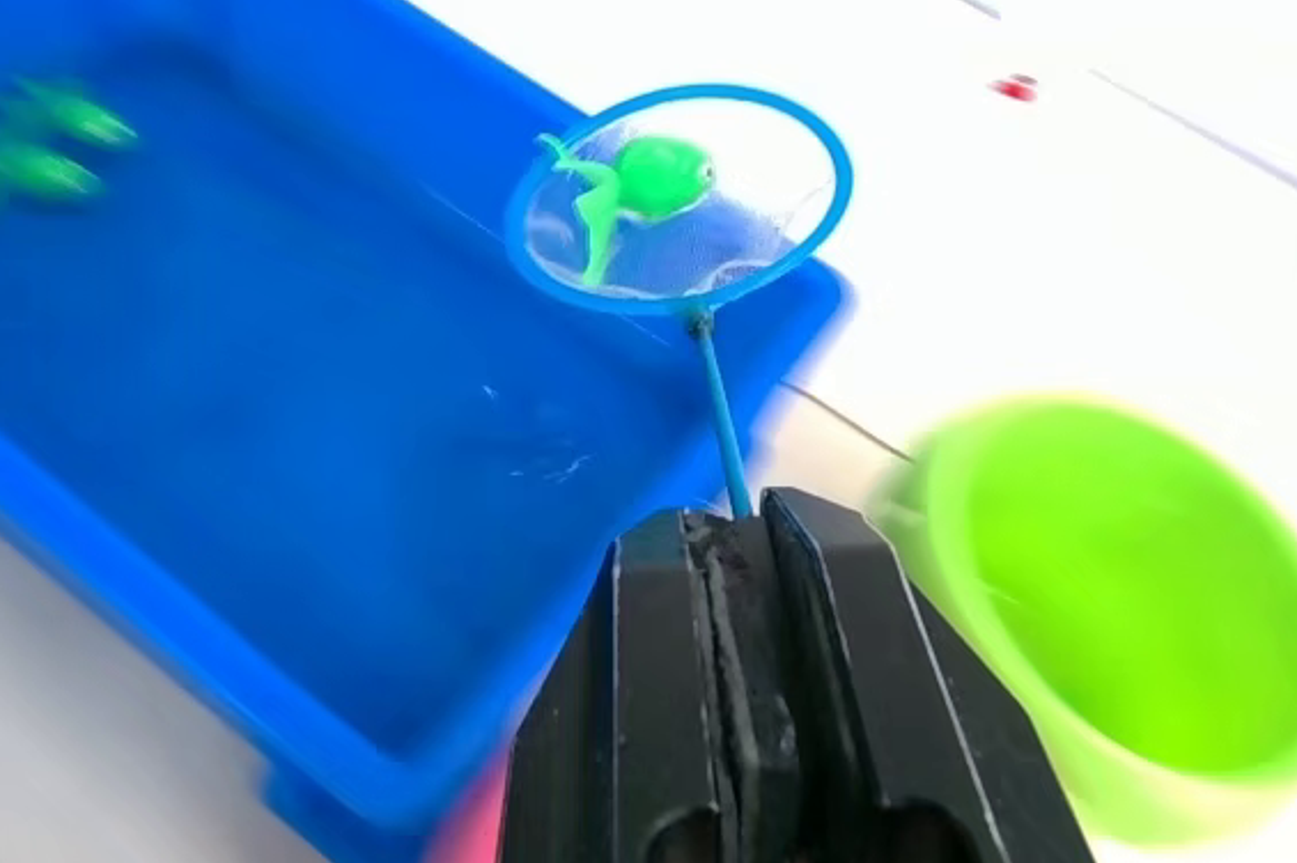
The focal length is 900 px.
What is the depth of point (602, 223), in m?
0.193
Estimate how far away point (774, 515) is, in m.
0.083
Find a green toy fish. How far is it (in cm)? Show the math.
Pixel: (657, 177)
Endpoints: (577, 209), (713, 169)
Size in the image = √((713 - 577)² + (209 - 169)²) = 142 px
Real size ≈ 3.1 cm
Depth = focal length × real size / size in the image = 900 × 3.1 / 142 = 19.6 cm
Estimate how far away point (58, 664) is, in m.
0.213
